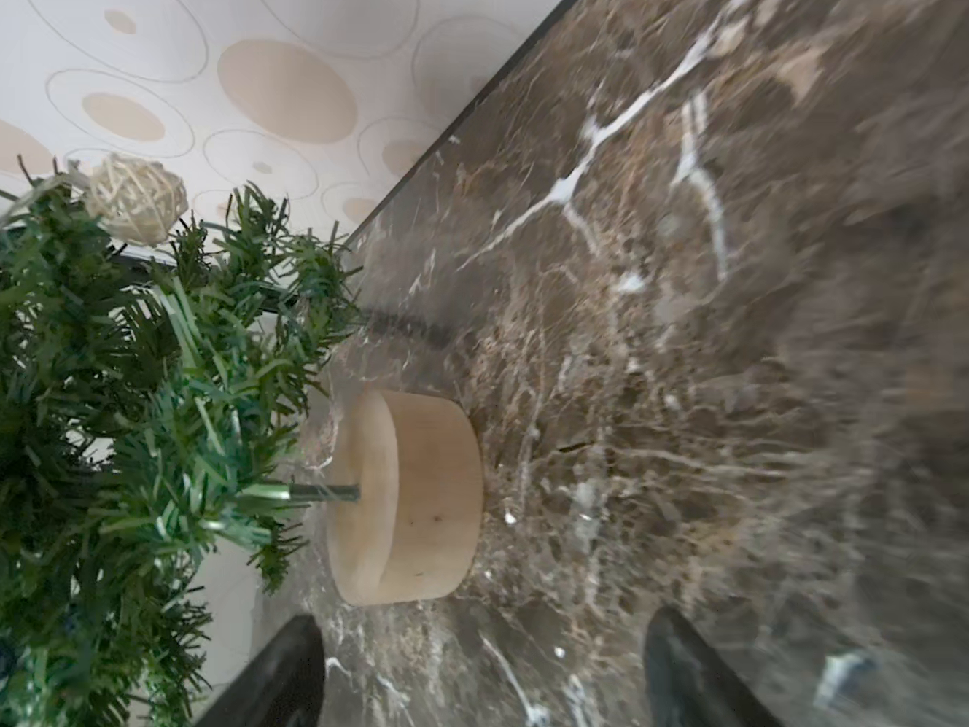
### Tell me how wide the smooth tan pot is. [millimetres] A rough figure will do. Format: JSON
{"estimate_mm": 65}

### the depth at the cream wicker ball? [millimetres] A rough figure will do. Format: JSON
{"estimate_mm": 165}

